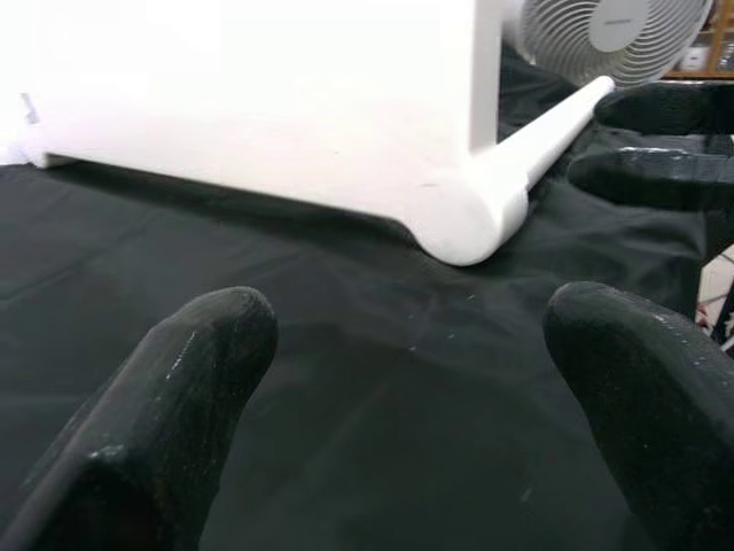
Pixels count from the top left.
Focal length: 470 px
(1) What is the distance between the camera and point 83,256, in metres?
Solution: ~0.300 metres
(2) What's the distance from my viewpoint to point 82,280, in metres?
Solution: ~0.273 metres
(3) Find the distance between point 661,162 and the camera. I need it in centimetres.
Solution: ~17.0 centimetres
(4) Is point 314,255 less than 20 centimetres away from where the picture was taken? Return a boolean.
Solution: false
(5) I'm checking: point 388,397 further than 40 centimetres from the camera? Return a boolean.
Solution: false
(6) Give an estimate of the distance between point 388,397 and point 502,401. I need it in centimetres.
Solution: ~4.2 centimetres
